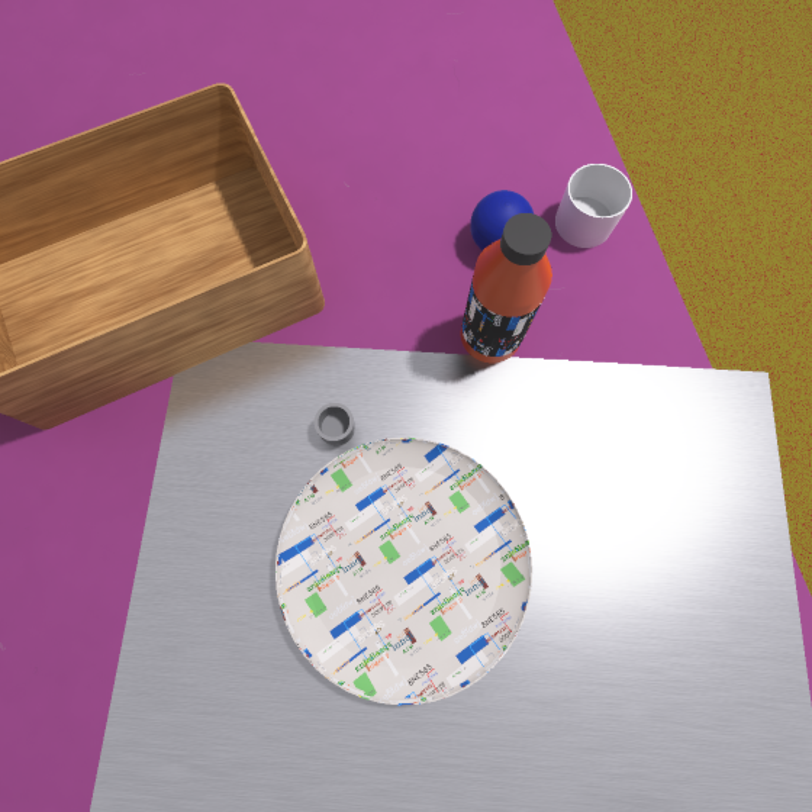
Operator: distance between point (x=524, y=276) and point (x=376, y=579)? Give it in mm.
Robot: 250
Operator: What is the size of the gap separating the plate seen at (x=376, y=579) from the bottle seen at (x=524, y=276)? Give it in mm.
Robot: 86
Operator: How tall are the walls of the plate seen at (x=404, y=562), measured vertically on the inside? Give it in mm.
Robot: 15
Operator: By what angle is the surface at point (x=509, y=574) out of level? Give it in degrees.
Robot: 28
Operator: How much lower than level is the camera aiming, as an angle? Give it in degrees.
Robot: 73
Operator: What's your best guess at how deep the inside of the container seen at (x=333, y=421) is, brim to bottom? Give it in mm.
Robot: 17
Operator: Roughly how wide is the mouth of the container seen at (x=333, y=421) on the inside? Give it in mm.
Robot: 26
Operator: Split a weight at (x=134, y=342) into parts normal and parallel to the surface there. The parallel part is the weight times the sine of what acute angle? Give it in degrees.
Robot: 90
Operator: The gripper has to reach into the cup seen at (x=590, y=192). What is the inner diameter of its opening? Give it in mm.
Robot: 53
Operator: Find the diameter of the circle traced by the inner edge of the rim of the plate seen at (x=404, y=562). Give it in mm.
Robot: 191
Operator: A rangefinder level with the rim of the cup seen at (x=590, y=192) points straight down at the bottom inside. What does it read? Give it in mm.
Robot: 43
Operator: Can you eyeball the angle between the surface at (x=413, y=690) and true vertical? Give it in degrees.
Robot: 53
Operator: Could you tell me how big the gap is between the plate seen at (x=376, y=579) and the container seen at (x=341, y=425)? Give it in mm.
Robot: 11
